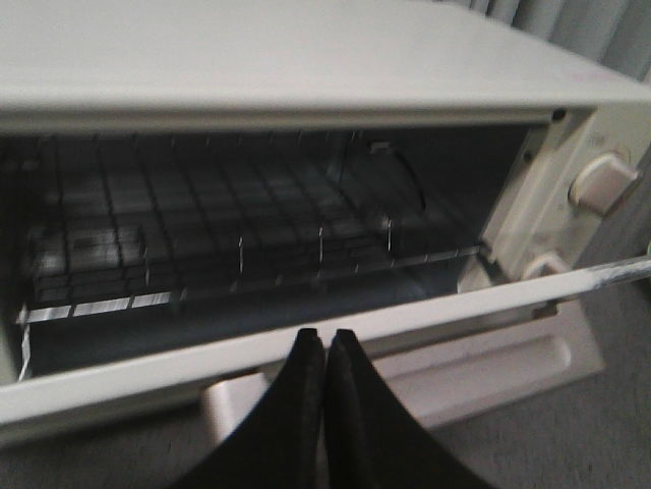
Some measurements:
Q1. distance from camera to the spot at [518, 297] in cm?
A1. approx. 21.1 centimetres

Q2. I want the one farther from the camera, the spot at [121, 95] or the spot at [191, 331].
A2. the spot at [191, 331]

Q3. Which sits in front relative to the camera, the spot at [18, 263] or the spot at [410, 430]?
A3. the spot at [410, 430]

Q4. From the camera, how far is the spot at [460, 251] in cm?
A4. approx. 33.5 centimetres

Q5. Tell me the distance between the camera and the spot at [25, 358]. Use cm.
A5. approx. 21.8 centimetres

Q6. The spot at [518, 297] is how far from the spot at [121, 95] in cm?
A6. approx. 16.8 centimetres

